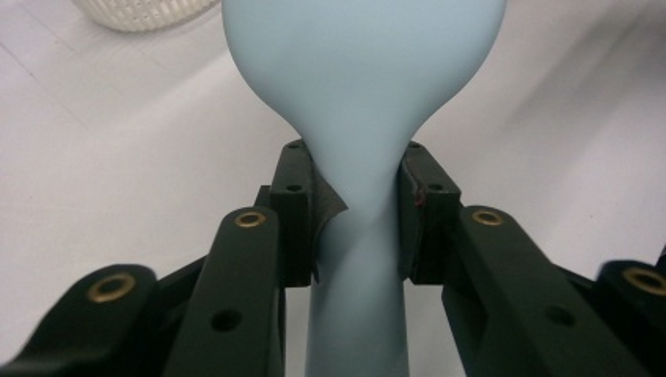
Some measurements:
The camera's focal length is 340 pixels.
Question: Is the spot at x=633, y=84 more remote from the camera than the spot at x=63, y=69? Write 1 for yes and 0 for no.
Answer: 0

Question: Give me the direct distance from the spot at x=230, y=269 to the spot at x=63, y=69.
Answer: 24.8 cm

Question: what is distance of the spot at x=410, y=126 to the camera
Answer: 9.9 cm

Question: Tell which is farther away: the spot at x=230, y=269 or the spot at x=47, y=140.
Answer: The spot at x=47, y=140

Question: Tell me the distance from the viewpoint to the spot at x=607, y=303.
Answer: 6.1 cm

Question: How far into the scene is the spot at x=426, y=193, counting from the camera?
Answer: 8.1 cm

